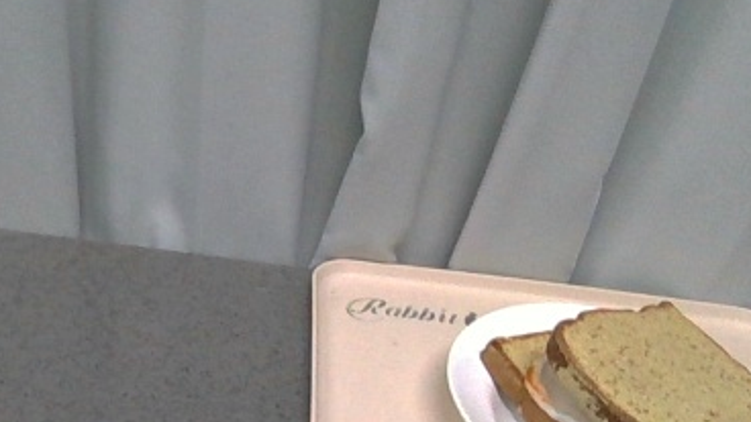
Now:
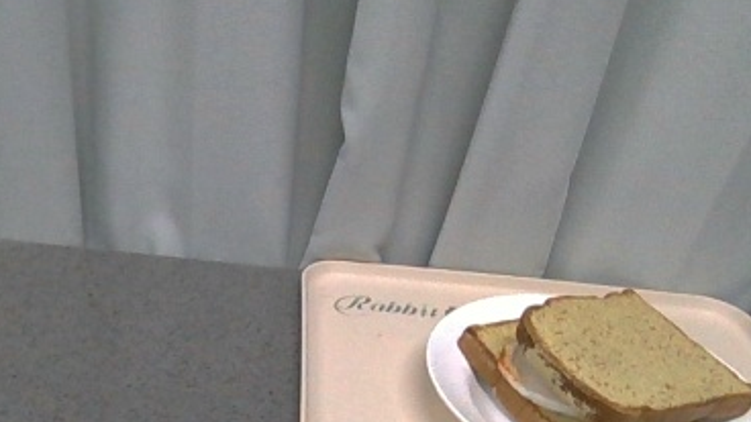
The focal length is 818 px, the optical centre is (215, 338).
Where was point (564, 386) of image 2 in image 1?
[600, 412]
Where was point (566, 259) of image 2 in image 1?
[595, 264]
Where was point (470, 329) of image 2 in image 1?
[495, 341]
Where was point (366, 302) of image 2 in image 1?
[381, 306]
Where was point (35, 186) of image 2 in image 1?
[30, 173]
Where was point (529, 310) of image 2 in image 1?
[562, 325]
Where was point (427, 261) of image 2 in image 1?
[446, 263]
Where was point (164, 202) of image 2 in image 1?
[167, 194]
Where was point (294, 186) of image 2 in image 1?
[307, 180]
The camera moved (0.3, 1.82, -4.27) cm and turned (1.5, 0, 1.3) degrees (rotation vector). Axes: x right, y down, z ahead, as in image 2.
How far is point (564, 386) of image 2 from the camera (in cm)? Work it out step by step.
In image 1: (600, 412)
Lens distortion: small
With the camera's turn undone = (600, 412) rotated by (-1.5, 0, -1.3) degrees = (603, 425)
Parallax in x = 603 - 564 = 39 px
Pixels from centre = 603 - 215 = 388 px
Depth = (focal length * move right - pixels from centre * move ahead) / parallax = (818 * 0.3 - 388 * (-4.27)) / 39 = (245.4 - (-1656.76)) / 39 = 1902.16 / 39 = 48.8 cm
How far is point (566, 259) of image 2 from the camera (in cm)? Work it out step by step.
In image 1: (595, 264)
Lens distortion: small
With the camera's turn undone = (595, 264) rotated by (-1.5, 0, -1.3) degrees = (593, 277)
Parallax in x = 593 - 566 = 27 px
Pixels from centre = 593 - 215 = 378 px
Depth = (focal length * move right - pixels from centre * move ahead) / parallax = (818 * 0.3 - 378 * (-4.27)) / 27 = (245.4 - (-1614.06)) / 27 = 1859.46 / 27 = 68.9 cm
